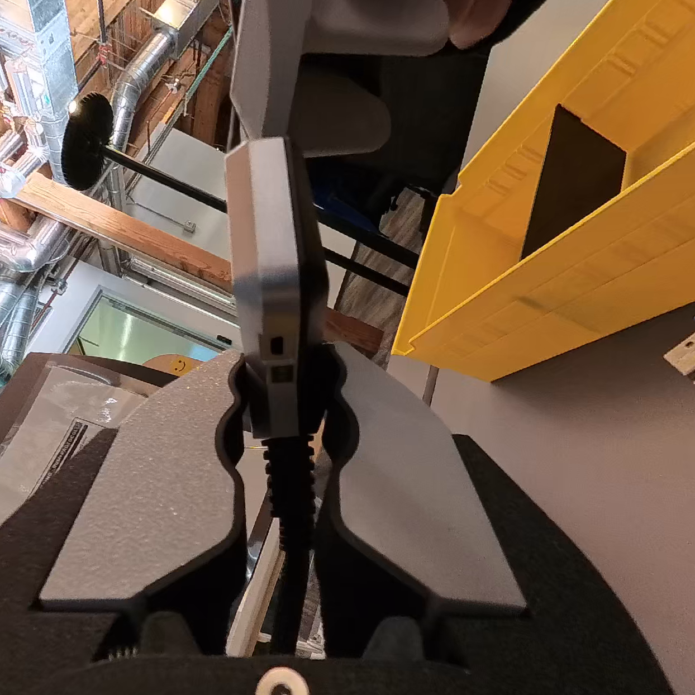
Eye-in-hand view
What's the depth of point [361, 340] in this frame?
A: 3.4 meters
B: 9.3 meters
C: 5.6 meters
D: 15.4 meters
A: 3.4 meters
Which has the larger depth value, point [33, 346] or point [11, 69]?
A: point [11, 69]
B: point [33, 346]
B: point [33, 346]
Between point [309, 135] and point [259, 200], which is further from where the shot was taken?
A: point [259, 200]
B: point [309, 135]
B: point [309, 135]
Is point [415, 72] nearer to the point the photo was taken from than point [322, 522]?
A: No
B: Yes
A: No
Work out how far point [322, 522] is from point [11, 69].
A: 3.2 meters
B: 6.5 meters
A: 3.2 meters
